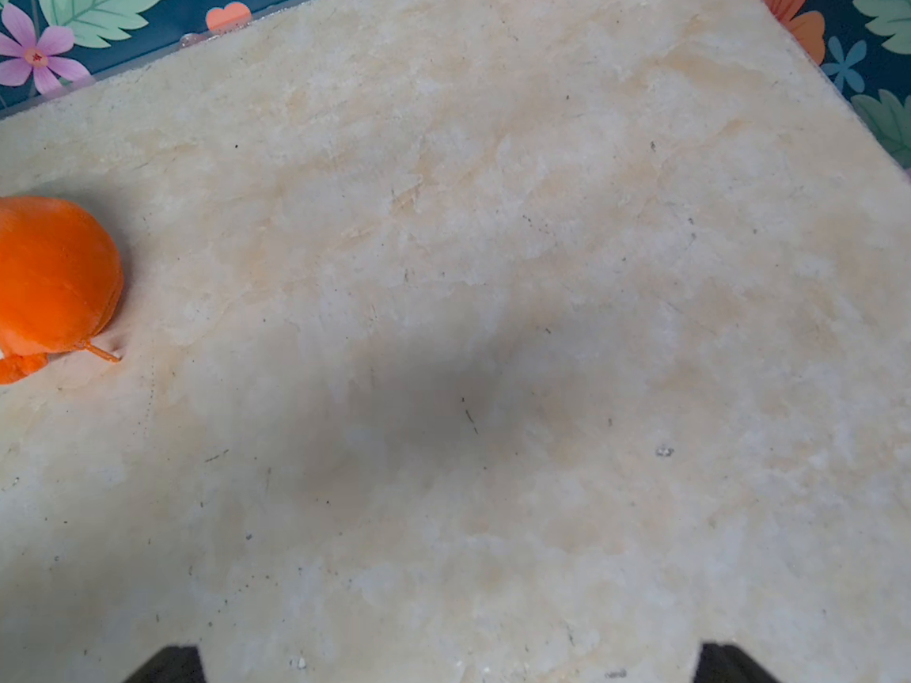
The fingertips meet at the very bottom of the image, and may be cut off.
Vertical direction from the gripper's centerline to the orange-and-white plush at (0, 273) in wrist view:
Up.
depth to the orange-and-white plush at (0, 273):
0.241 m.
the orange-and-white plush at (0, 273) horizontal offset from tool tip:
Left by 0.194 m.
